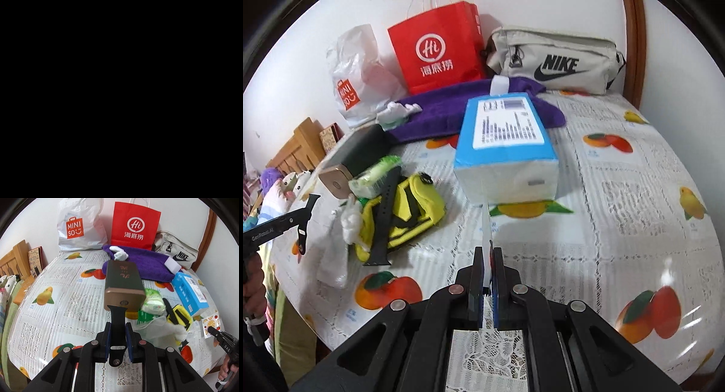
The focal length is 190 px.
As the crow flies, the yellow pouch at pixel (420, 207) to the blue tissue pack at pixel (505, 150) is 3.7 inches.
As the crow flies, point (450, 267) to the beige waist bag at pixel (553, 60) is 18.3 inches.
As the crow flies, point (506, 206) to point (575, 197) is 2.9 inches.
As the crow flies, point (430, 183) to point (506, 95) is 6.2 inches.
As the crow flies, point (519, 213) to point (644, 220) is 5.4 inches.
